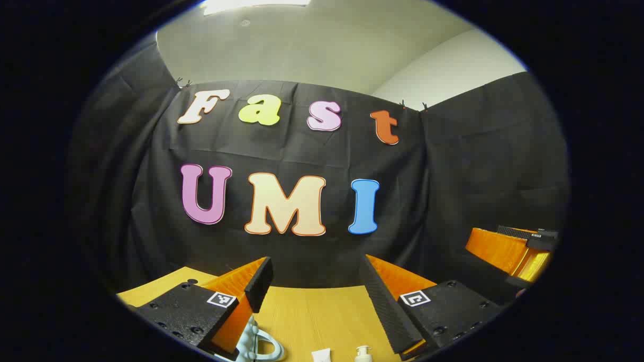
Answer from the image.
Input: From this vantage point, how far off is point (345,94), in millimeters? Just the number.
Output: 940
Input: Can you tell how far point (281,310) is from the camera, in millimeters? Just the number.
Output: 442
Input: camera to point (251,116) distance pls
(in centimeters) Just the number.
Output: 78.3
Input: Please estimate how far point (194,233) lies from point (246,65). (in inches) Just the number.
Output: 100.9
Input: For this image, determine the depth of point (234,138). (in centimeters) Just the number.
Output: 72.9
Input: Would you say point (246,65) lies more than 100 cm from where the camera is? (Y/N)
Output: Y
